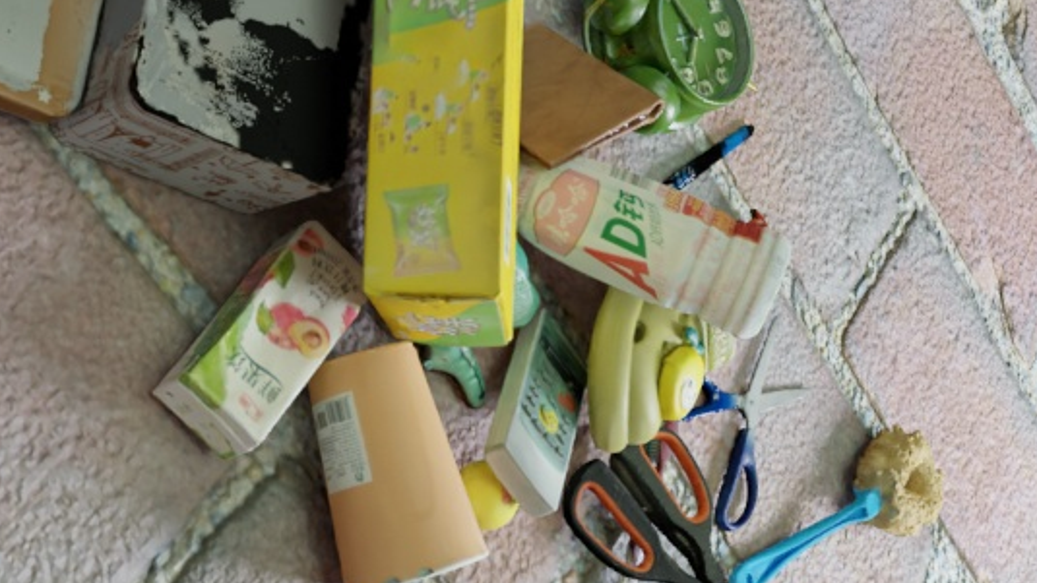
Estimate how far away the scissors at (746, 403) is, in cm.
122.4
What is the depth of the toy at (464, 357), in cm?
102.8
